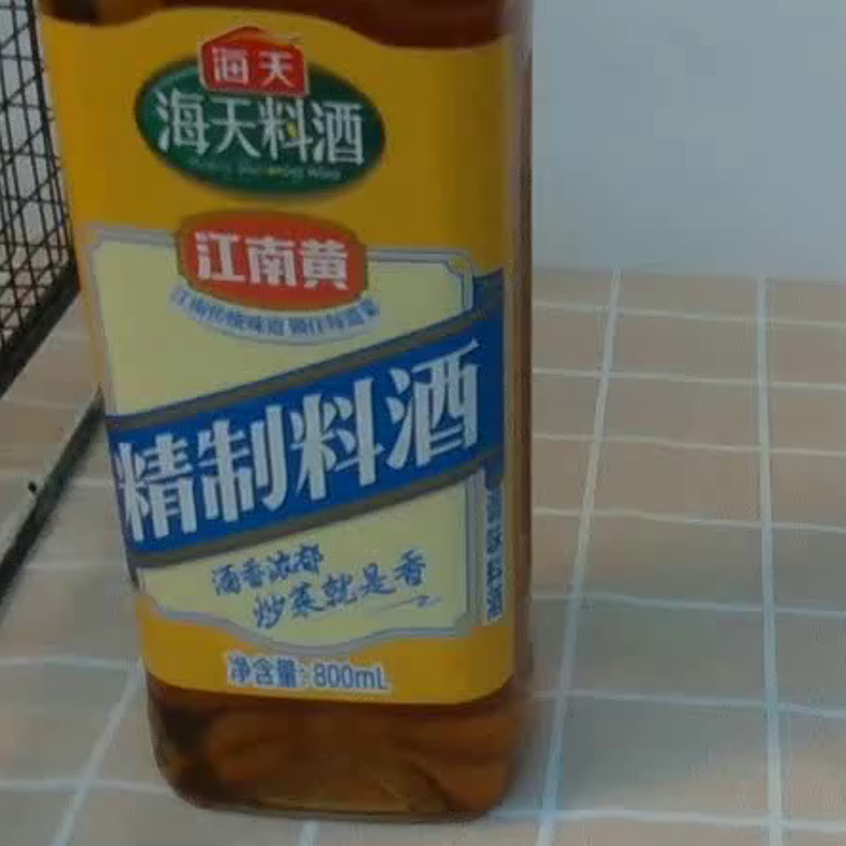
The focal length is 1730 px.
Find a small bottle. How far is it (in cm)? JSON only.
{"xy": [289, 29], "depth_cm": 27.0}
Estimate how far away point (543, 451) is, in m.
0.513
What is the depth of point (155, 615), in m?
0.340
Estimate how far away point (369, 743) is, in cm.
35.7
